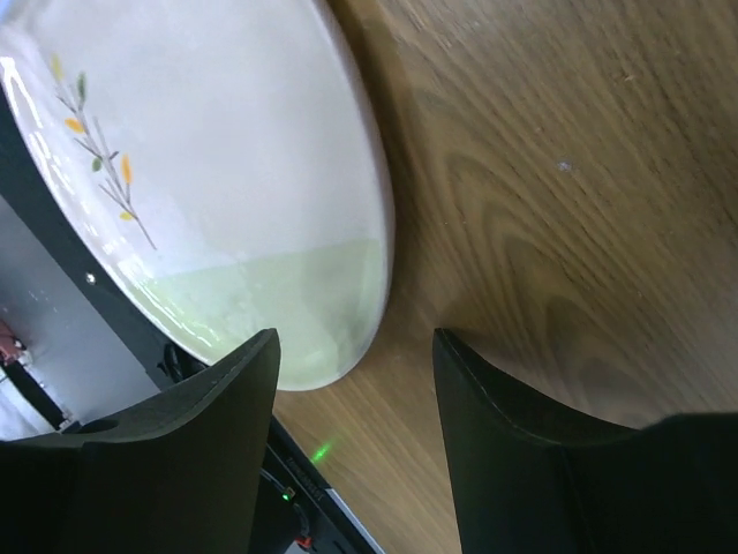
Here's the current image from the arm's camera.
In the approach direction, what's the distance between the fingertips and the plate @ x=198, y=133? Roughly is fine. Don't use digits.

six centimetres

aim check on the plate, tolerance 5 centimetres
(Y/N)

N

